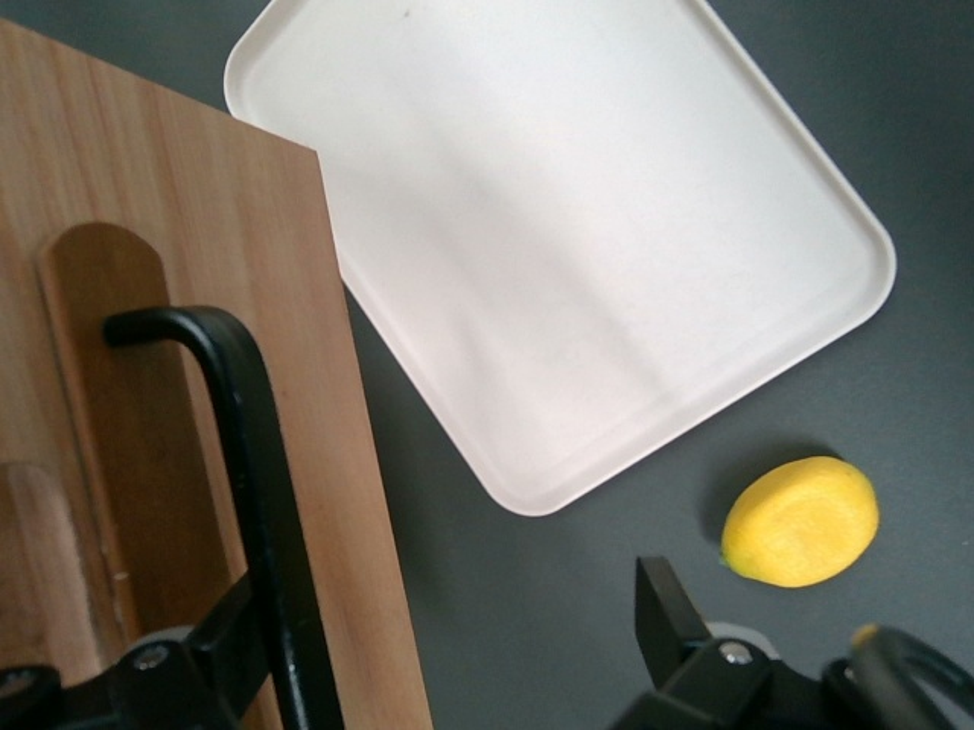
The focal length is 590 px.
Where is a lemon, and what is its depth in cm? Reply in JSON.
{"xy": [801, 522], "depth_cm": 30.2}
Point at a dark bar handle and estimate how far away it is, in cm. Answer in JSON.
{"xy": [259, 455], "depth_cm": 12.0}
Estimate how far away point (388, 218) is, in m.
0.39
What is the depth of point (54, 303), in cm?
12.5
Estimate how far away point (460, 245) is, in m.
0.38
